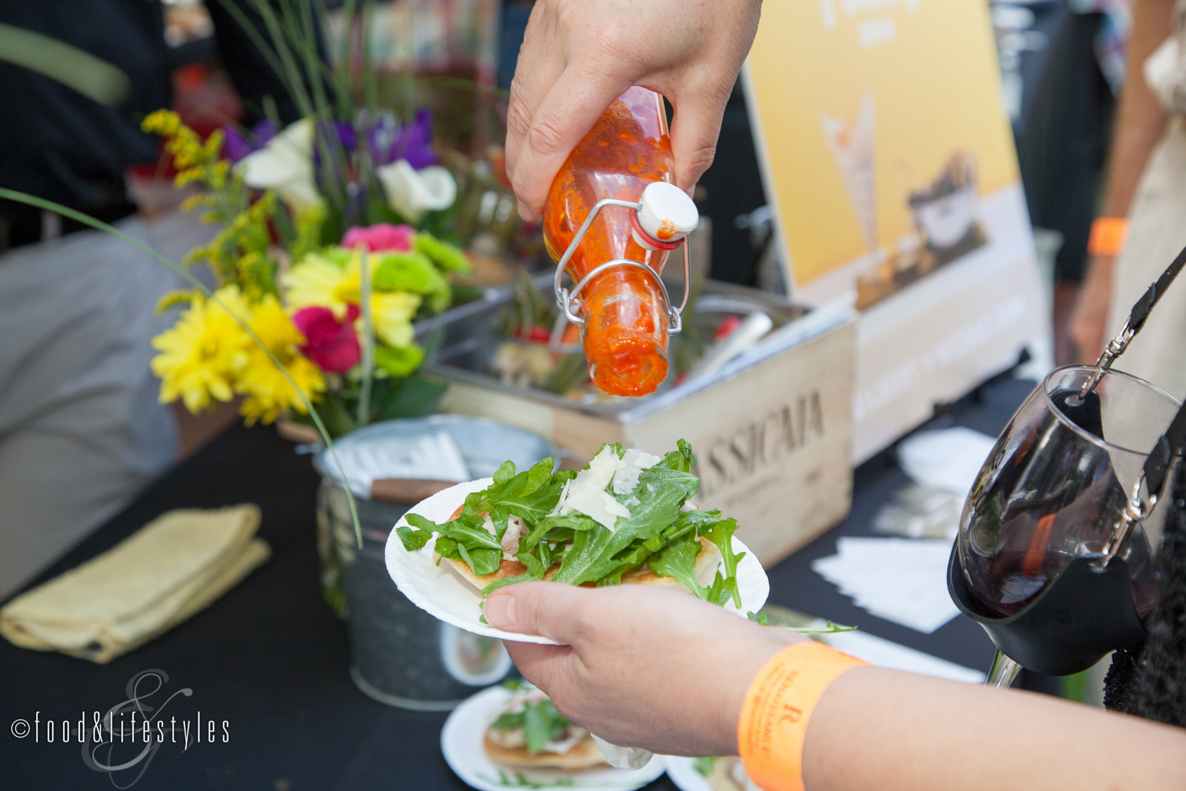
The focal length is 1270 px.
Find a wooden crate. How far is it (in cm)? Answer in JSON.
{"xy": [727, 432], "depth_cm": 76.1}
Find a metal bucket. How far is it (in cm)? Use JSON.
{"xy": [371, 593], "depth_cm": 67.2}
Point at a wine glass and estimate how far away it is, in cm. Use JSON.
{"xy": [1060, 494], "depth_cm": 46.9}
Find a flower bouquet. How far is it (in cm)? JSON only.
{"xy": [310, 269], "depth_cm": 72.4}
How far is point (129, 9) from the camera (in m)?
1.075
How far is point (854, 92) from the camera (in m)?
0.922
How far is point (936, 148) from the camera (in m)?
1.014
